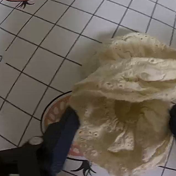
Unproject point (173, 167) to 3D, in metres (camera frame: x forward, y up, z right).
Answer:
(0.124, -0.073, 0.070)

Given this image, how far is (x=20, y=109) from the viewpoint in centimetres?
13.7

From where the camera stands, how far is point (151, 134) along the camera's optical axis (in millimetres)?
97

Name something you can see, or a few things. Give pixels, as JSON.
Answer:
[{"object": "cream lace cloth", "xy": [132, 92]}]

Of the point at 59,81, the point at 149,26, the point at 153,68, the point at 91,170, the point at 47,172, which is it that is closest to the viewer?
the point at 47,172

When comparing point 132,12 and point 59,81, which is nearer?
point 59,81

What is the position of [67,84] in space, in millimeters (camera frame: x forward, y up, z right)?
(146, 3, -17)

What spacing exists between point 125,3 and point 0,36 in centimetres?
14.7

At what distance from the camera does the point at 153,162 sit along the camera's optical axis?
9.7 centimetres

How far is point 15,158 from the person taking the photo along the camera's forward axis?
0.075m

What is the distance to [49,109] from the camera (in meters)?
0.139

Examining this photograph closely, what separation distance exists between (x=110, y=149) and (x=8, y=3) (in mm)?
192

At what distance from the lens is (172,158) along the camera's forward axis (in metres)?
0.127

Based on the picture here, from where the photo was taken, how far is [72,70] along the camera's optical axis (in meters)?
0.150

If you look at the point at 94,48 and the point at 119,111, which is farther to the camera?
the point at 94,48

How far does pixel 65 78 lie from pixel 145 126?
0.079 metres

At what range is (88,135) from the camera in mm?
106

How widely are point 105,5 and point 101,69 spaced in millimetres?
106
